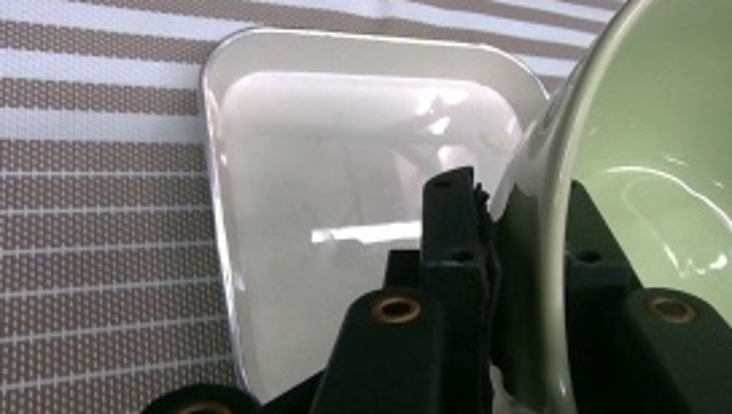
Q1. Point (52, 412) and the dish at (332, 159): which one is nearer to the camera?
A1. point (52, 412)

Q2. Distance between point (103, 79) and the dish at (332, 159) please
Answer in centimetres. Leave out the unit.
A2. 8.3

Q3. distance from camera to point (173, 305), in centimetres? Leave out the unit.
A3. 19.0

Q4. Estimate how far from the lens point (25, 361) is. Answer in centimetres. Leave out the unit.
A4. 17.2

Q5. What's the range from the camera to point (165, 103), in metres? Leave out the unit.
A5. 0.218

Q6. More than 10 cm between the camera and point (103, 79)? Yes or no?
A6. Yes.

